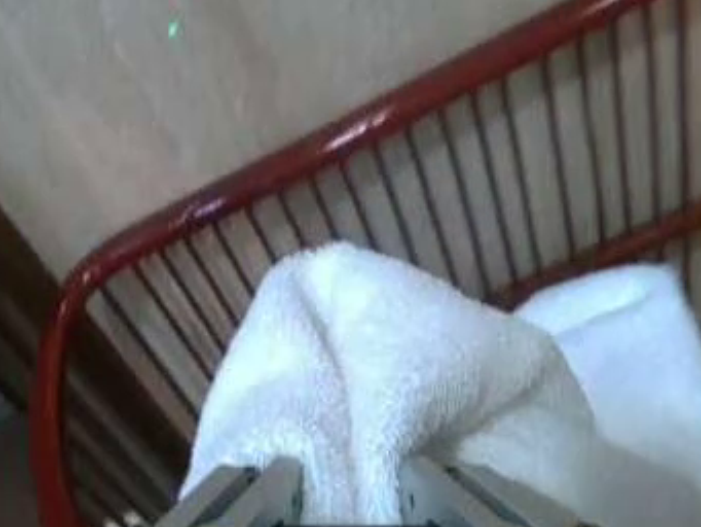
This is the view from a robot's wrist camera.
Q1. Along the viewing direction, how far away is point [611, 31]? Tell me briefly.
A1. Roughly 12.4 inches.

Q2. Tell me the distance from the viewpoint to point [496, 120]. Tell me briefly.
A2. Roughly 13.2 inches from the viewpoint.

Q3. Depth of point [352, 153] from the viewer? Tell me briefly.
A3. It's 12.8 inches away.

